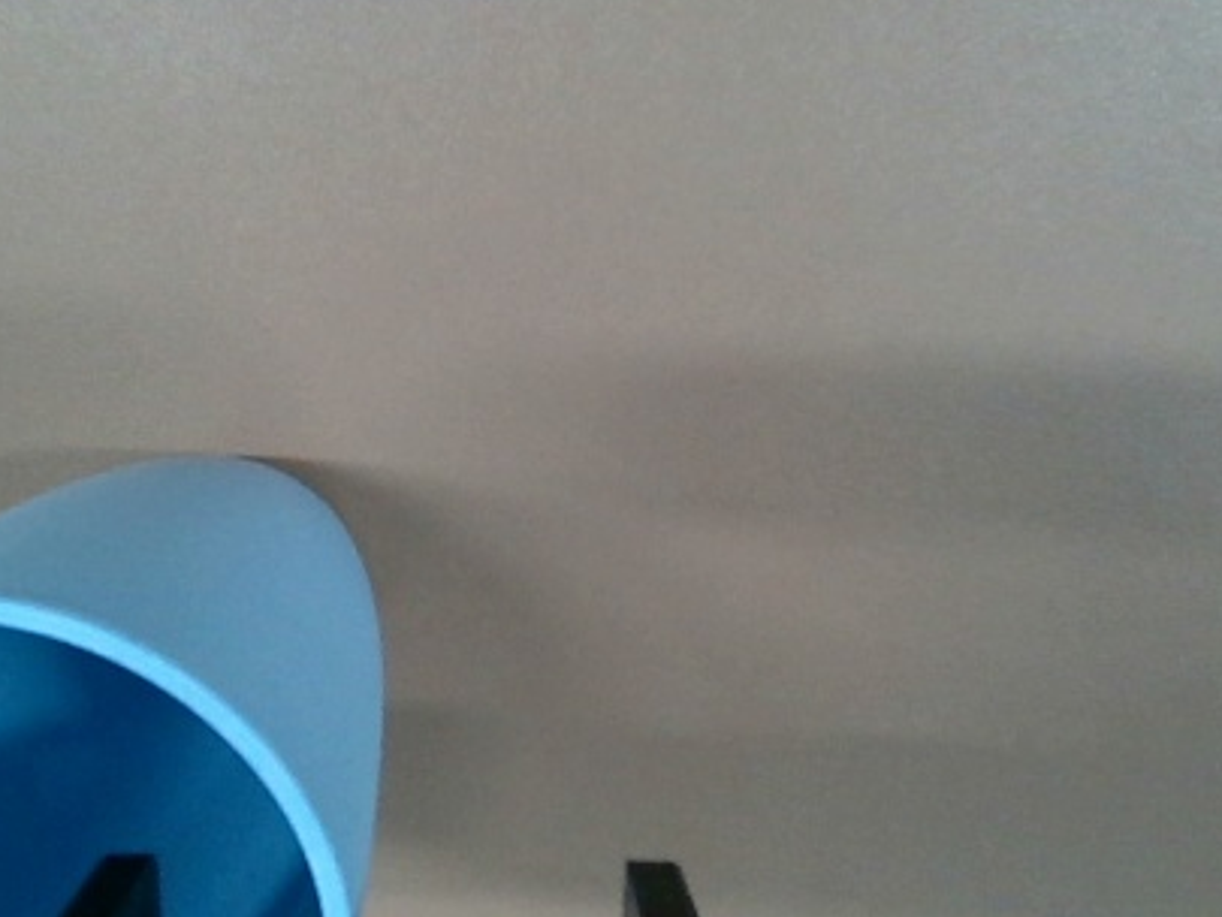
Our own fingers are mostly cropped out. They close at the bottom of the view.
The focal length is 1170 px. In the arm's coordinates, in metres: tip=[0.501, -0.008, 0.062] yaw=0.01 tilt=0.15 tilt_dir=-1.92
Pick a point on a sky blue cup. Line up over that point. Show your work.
Sky blue cup: at (49, 821)
Where the gripper would land: (433, 709)
Gap right in the image ≈ -0.057 m
Gap up in the image ≈ 0.003 m
Image right, in the arm's axes = (cos(yaw), sin(yaw)) = (cos(0.01), sin(0.01)) = (1.000, 0.010)
Image up, in the arm's axes = (-sin(yaw), cos(yaw)) = (-0.010, 1.000)
Move = gap right × image right + gap up × image up = -0.057 × (1.000, 0.010) + 0.003 × (-0.010, 1.000) = (-0.057, 0.002) m
Target = tip + move = (0.501, -0.008) + (-0.057, 0.002) = (0.444, -0.006) m
Distance to move = √((-0.057)² + 0.002²) = 0.057 m
Lined up to begin with (within 0.02 m)? 0.057 ≥ 0.02, so no
